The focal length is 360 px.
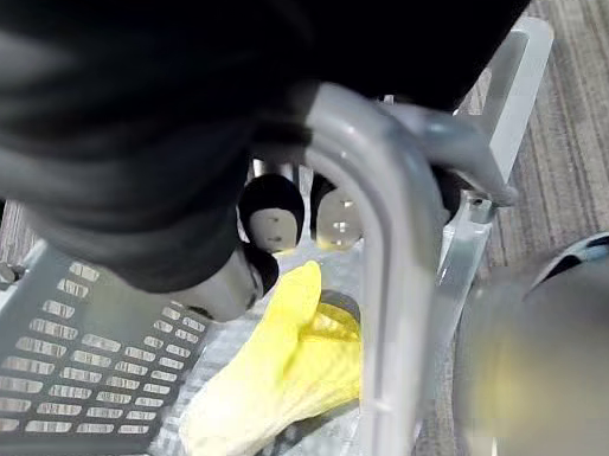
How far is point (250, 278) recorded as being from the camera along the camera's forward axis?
0.10m

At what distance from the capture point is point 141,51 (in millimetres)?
44

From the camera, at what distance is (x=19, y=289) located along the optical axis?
0.790 feet

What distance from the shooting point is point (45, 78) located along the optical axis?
40 millimetres

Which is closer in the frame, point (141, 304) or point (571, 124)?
point (141, 304)

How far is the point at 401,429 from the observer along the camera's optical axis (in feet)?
0.28

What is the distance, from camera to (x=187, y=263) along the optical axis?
71mm

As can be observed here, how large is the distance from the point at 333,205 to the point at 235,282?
0.03m

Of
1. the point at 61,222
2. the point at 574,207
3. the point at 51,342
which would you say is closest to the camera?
the point at 61,222

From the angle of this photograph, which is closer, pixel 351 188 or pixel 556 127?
pixel 351 188

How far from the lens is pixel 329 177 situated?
0.215ft

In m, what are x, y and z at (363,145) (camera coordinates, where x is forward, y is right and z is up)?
(0.060, 0.009, 0.013)

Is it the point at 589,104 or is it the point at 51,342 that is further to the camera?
the point at 589,104

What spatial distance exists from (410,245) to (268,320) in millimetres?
266

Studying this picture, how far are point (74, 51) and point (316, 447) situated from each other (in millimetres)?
338

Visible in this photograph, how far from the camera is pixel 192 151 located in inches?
2.19

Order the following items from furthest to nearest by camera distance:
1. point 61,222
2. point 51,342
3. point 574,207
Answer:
point 574,207 > point 51,342 > point 61,222

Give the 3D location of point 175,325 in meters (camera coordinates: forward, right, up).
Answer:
(0.356, -0.134, -0.101)

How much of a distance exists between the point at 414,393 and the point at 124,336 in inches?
12.06

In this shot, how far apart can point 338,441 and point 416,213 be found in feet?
1.00

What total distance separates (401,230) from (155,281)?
1.99 inches

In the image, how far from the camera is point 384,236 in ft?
0.21

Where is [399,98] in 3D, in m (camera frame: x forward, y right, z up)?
(0.078, 0.019, 0.026)
